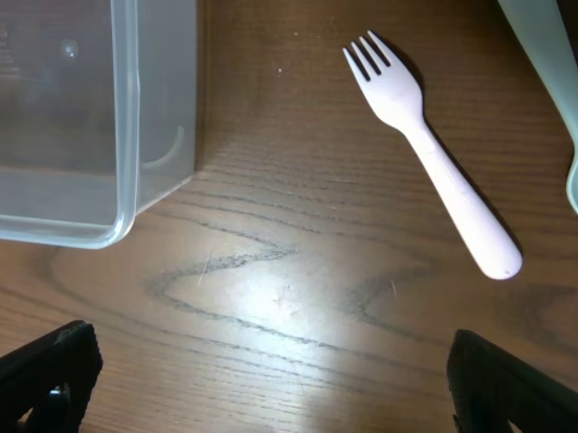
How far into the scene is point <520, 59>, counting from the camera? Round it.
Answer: Roughly 21 centimeters.
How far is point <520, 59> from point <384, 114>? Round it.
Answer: approx 7 centimeters
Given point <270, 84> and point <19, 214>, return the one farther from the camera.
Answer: Point <270, 84> lies farther out.
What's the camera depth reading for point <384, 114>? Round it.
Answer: The depth is 22 centimeters.
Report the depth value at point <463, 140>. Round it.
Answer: It's about 22 centimeters away.
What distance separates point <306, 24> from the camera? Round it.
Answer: Estimated at 22 centimeters.
